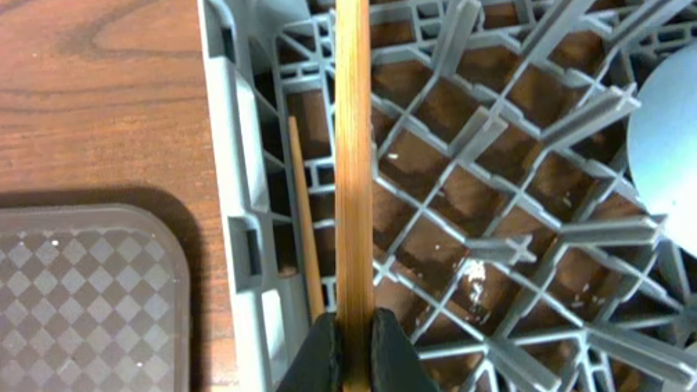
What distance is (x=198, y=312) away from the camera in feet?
0.887

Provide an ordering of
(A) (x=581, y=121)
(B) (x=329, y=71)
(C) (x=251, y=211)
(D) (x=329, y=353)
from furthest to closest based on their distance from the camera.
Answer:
1. (B) (x=329, y=71)
2. (A) (x=581, y=121)
3. (C) (x=251, y=211)
4. (D) (x=329, y=353)

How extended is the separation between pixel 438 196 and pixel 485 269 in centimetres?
5.0

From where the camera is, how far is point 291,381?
65 millimetres

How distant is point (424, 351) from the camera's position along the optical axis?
24.2 centimetres

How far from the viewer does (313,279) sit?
0.244 m

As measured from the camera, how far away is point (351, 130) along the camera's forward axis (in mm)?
89

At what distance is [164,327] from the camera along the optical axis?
10.58 inches

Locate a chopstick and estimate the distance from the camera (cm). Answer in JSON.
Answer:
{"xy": [351, 133], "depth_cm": 8.9}

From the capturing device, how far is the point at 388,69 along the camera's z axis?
0.275 m

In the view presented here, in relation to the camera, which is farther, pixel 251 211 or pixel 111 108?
pixel 111 108

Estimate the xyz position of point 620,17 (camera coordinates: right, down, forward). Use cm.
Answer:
(16.1, -10.6, 26.2)

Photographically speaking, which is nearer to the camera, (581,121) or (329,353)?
(329,353)

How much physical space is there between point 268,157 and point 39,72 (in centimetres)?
18.8

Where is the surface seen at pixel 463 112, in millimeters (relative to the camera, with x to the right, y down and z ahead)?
(69, -50, 269)

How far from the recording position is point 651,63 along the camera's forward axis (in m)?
0.255

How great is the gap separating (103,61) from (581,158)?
304 mm

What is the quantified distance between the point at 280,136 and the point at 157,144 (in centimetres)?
8.6
